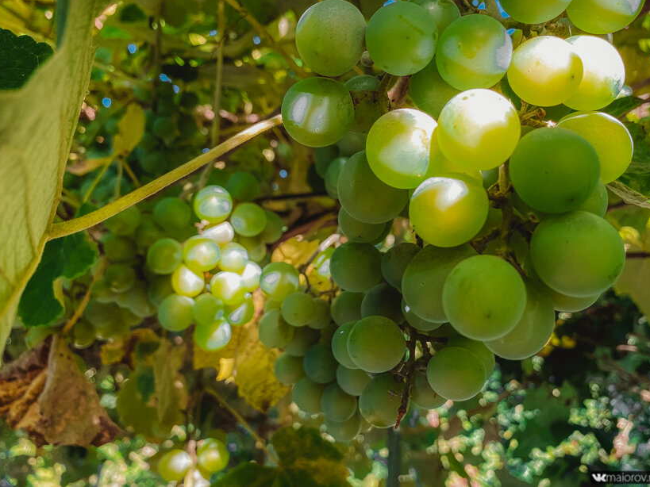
In this picture, how far from the camera is the grape stem seen at [161, 181] (centimetres)?

15.3 cm.

Could you tell me whether the green grape seen at [556, 168] would fit into a gap 0.75 cm wide? Yes or no?

No.

What gripper opening do I need for the grape stem seen at [161, 181] (centimetres)?

0.3 cm.

If you measured from the camera, would the grape leaf seen at [53, 269] or the green grape seen at [556, 168] be closer?

The green grape.

